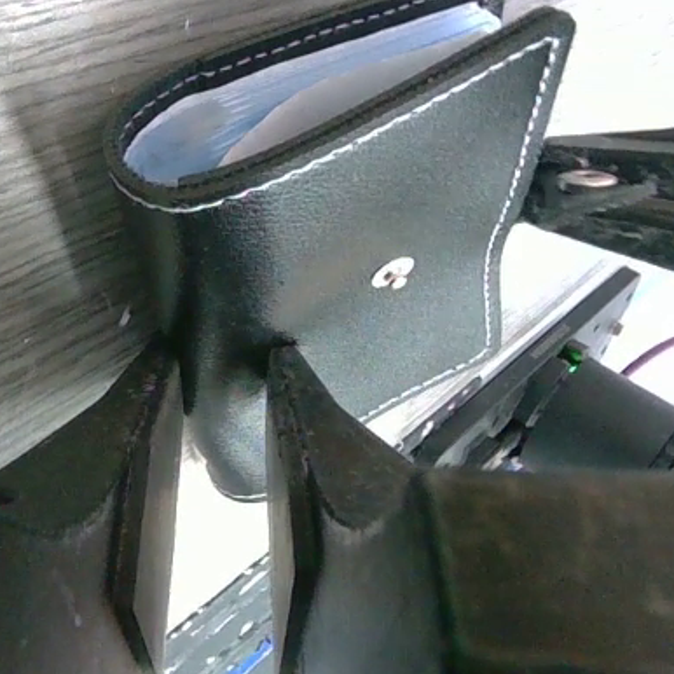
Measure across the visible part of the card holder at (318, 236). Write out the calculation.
Real size ≈ 6.9 cm
Edges: (153, 306), (534, 164)
Apparent size = √((534 − 153)² + (306 − 164)²) = 407 px
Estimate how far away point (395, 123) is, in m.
0.10
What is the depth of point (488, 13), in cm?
12.9
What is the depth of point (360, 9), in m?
0.12
